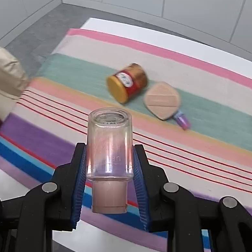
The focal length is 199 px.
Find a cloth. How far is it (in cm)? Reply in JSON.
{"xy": [219, 128], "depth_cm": 34.2}
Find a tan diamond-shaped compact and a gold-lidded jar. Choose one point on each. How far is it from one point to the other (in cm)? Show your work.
Tan diamond-shaped compact: at (162, 99), depth ≈ 34.8 cm
Gold-lidded jar: at (127, 87), depth ≈ 35.5 cm
Gap in the image plane ≈ 6.6 cm
Depth gap = 35.5 - 34.8 = 0.7 cm
Distance = √(gap in the image plane² + depth gap²) = √(6.6² + 0.7²) = 6.6 cm
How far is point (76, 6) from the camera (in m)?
1.522
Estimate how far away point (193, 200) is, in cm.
6.4
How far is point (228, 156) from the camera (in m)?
0.307
